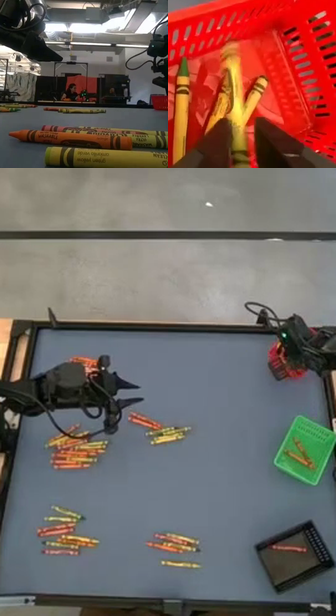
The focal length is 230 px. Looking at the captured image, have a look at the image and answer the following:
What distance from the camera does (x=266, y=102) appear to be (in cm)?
18.2

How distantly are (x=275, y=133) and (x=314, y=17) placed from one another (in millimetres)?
110

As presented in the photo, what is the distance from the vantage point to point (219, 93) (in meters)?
0.158

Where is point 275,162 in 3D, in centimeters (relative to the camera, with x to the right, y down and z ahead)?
(0.8, 2.6, 7.5)

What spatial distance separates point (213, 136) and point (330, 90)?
12.1 centimetres

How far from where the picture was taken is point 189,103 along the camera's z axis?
15.1 centimetres

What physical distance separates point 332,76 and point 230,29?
0.083 metres

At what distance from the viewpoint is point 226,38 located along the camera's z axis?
161 mm

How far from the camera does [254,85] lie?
175 mm

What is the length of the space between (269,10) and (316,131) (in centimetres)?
10.2

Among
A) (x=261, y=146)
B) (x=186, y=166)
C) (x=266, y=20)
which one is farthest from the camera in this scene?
(x=266, y=20)

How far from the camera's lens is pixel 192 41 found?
0.444 ft

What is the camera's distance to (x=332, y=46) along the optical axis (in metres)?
0.167

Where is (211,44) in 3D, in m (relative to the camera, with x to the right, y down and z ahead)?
(-0.028, -0.027, 0.155)

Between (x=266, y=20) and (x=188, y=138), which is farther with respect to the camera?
(x=266, y=20)

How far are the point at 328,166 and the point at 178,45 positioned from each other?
102mm

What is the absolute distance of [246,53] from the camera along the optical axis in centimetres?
18.0

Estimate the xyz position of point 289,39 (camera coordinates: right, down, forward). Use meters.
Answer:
(0.028, -0.035, 0.188)

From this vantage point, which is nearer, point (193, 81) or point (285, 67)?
point (193, 81)

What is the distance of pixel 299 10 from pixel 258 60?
4.5 centimetres

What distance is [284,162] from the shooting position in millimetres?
69

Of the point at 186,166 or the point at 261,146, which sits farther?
the point at 261,146

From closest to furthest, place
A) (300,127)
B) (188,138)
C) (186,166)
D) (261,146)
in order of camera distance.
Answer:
(186,166) → (261,146) → (188,138) → (300,127)
